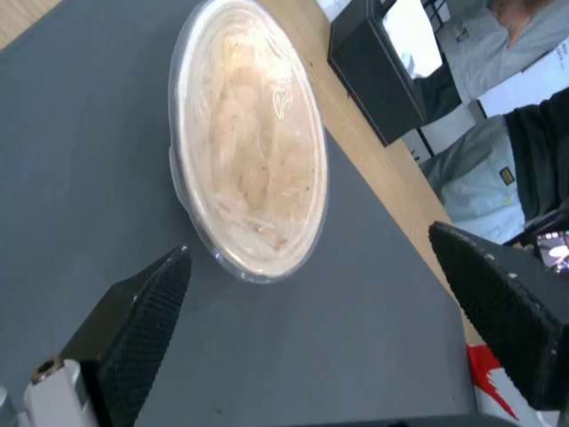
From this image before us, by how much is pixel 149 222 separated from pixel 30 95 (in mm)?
92

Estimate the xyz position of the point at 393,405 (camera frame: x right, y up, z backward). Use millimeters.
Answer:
(139, -174, -366)

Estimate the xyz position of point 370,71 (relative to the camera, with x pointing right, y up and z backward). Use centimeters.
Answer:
(15.2, 20.0, -50.8)

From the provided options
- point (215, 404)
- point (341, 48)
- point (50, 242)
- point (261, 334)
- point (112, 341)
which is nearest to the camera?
point (112, 341)

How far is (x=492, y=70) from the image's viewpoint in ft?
3.513

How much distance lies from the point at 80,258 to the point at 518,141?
1.341 meters

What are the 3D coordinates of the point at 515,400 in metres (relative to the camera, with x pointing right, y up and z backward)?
(0.406, -0.234, -0.508)

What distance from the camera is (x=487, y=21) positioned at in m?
1.022

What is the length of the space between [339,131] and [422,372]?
1.031 feet

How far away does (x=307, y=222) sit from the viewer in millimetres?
246

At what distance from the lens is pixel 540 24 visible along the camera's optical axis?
954mm

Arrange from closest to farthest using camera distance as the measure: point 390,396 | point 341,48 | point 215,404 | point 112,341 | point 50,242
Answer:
point 112,341
point 50,242
point 215,404
point 390,396
point 341,48

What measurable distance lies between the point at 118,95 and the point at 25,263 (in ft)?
0.368

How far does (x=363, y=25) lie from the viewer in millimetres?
463

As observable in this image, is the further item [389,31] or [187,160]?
[389,31]

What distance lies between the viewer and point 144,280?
0.302 ft

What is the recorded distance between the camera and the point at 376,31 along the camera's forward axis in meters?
0.474

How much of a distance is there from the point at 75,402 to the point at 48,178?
0.519ft

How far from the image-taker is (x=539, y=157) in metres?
1.014

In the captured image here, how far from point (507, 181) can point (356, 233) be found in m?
0.970

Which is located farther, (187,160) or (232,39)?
(232,39)

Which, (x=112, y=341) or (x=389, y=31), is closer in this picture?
(x=112, y=341)

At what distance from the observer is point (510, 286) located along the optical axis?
79 mm
